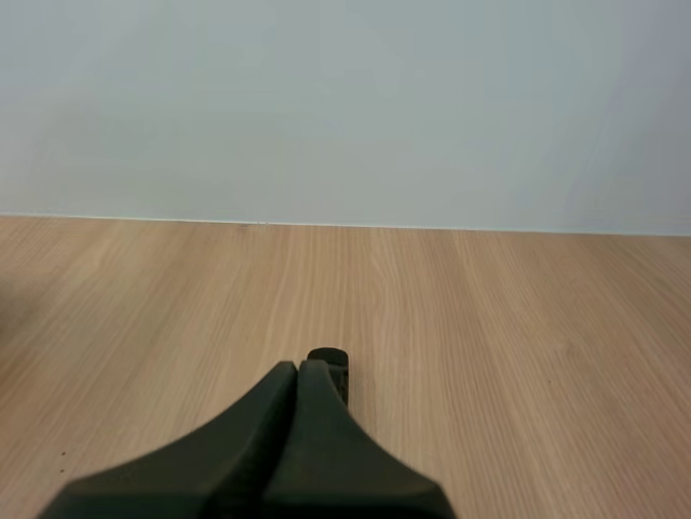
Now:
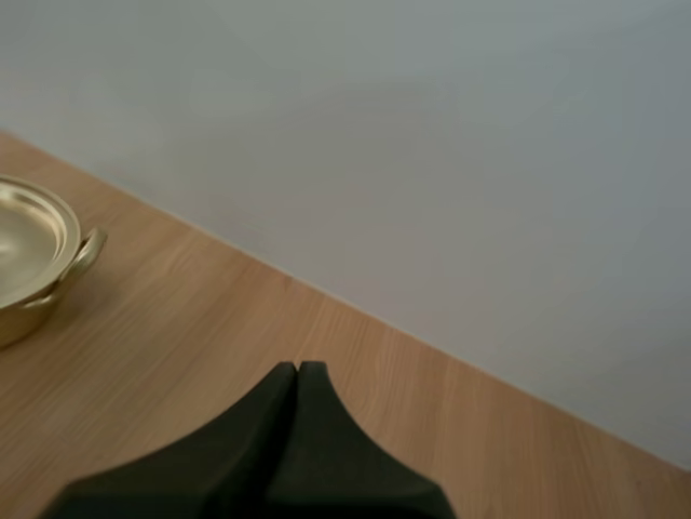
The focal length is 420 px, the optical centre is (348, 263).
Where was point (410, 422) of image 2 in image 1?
[438, 300]
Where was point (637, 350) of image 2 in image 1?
[644, 116]
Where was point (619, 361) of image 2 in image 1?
[630, 140]
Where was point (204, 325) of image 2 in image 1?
[160, 297]
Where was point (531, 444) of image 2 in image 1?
[581, 273]
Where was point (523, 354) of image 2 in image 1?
[526, 186]
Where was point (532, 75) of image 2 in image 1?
out of view
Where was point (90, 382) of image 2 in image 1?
[29, 398]
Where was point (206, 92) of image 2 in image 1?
[46, 36]
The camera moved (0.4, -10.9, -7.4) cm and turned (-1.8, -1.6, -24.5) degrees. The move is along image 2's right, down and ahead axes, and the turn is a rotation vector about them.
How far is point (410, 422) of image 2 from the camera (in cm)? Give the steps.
In image 1: (438, 300)
Lens distortion: small
Without the rotation = (438, 300) rotated by (1.8, 1.6, 24.5) degrees = (429, 324)
Shift in y = 324 - 422 = -98 px
Pixels from centre = 324 - 263 = 61 px
Depth = (focal length * move down - pixels from centre * move ahead) / shift = (420 * (-10.9) - 61 * (-7.4)) / (-98) = (-4578 - (-451.4)) / (-98) = -4126.6 / (-98) = 42.1 cm
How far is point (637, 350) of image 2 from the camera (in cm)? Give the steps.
In image 1: (644, 116)
Lens distortion: small
Without the rotation = (644, 116) rotated by (1.8, 1.6, 24.5) degrees = (702, 241)
Shift in y = 241 - 350 = -109 px
Pixels from centre = 241 - 263 = -22 px
Depth = (focal length * move down - pixels from centre * move ahead) / shift = (420 * (-10.9) - (-22) * (-7.4)) / (-109) = (-4578 - 162.8) / (-109) = -4740.8 / (-109) = 43.5 cm
